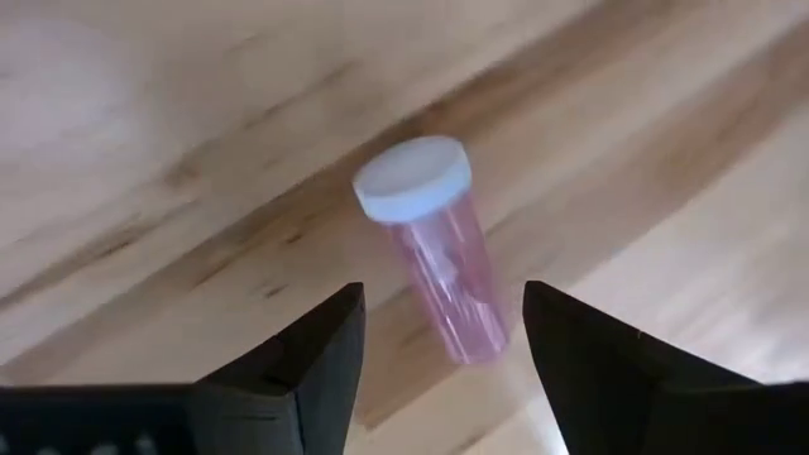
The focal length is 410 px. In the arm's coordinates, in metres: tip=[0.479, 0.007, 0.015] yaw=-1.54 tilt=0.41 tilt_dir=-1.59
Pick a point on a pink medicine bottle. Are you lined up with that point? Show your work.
Pink medicine bottle: pixel (435, 258)
Spot straight below the gripper: (434, 279)
Gap right in the image ≈ 0.000 m
Gap up in the image ≈ 0.007 m
Image right, in the arm's axes = (cos(yaw), sin(yaw)) = (cos(-1.54), sin(-1.54)) = (0.031, -1.000)
Image up, in the arm's axes = (-sin(yaw), cos(yaw)) = (1.000, 0.031)
Move = gap right × image right + gap up × image up = 0.000 × (0.031, -1.000) + 0.007 × (1.000, 0.031) = (0.007, 0.000) m
Target = tip + move = (0.479, 0.007) + (0.007, 0.000) = (0.486, 0.007) m
Length of the move = √(0.007² + 0.000²) = 0.007 m
Lined up (within 0.02 m)? 0.007 < 0.02, so yes
